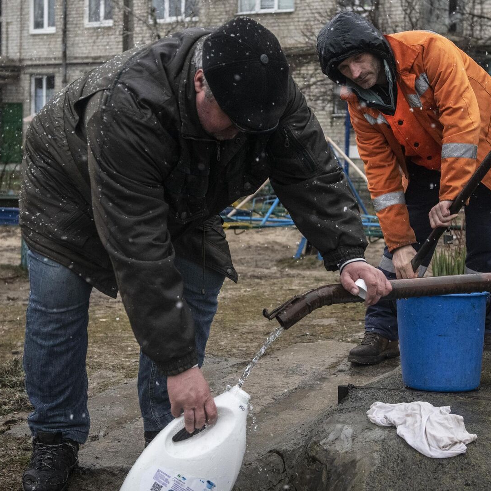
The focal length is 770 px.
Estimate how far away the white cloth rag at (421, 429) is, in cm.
244.7
